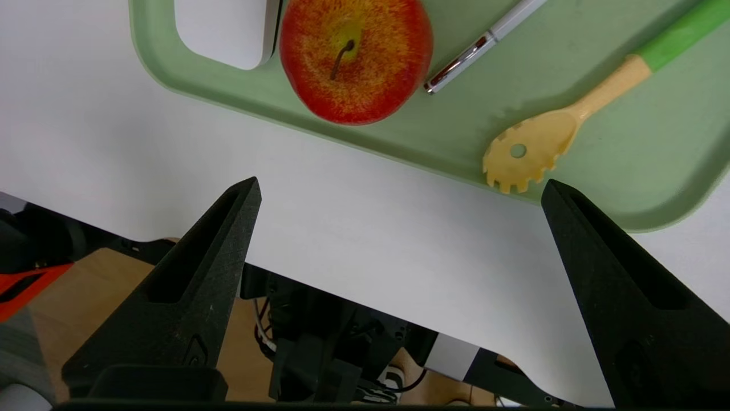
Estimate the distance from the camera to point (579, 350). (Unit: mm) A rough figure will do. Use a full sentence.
The distance from the camera to point (579, 350) is 288 millimetres.

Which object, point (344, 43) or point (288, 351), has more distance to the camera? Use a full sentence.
Checking point (344, 43) against point (288, 351), the farther from the camera turns out to be point (288, 351).

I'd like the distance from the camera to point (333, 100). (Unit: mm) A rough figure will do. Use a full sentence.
Along the camera's viewing axis, point (333, 100) is 181 millimetres out.

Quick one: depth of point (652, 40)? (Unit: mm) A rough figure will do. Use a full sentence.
The depth of point (652, 40) is 189 millimetres.

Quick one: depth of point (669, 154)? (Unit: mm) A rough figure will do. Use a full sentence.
The range from the camera to point (669, 154) is 216 millimetres.

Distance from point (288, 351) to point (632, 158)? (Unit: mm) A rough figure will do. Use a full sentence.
Taking depth into account, point (632, 158) and point (288, 351) are 342 millimetres apart.

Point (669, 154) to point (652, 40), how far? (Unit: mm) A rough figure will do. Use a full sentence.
The distance separating point (669, 154) and point (652, 40) is roughly 69 millimetres.

